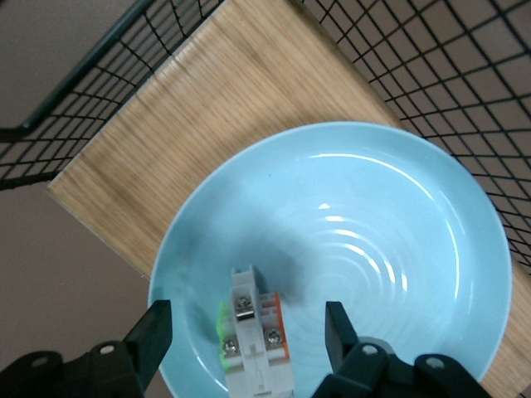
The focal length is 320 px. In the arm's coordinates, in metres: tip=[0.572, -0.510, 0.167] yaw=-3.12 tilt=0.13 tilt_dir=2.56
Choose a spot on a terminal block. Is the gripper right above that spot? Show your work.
Terminal block: at (253, 340)
Going straight down, the gripper lands at: (247, 324)
Offset right in the image ≈ 0.002 m
Offset up in the image ≈ 0.007 m, ignoring height (the point only appears below the landing spot because of the viewpoint)
Image right, in the arm's axes = (cos(yaw), sin(yaw)) = (cos(-3.12), sin(-3.12)) = (-1.000, -0.022)
Image up, in the arm's axes = (-sin(yaw), cos(yaw)) = (0.022, -1.000)
Move = offset right · image right + offset up · image up = 0.002 · (-1.000, -0.022) + 0.007 · (0.022, -1.000) = (-0.002, -0.007) m
Target = tip + move = (0.572, -0.510) + (-0.002, -0.007) = (0.570, -0.517) m
Distance to move = √((-0.002)² + (-0.007)²) = 0.007 m
Lined up (within 0.02 m)? 0.007 < 0.02, so yes
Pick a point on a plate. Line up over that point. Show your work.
Plate: at (373, 233)
Going straight down, the gripper lands at: (247, 324)
Offset right in the image ≈ 0.069 m
Offset up in the image ≈ 0.044 m
Image right, in the arm's axes = (cos(yaw), sin(yaw)) = (cos(-3.12), sin(-3.12)) = (-1.000, -0.022)
Image up, in the arm's axes = (-sin(yaw), cos(yaw)) = (0.022, -1.000)
Move = offset right · image right + offset up · image up = 0.069 · (-1.000, -0.022) + 0.044 · (0.022, -1.000) = (-0.068, -0.046) m
Target = tip + move = (0.572, -0.510) + (-0.068, -0.046) = (0.504, -0.556) m
Distance to move = √((-0.068)² + (-0.046)²) = 0.082 m
Lined up before the move (within 0.02 m)? 0.082 ≥ 0.02, so no
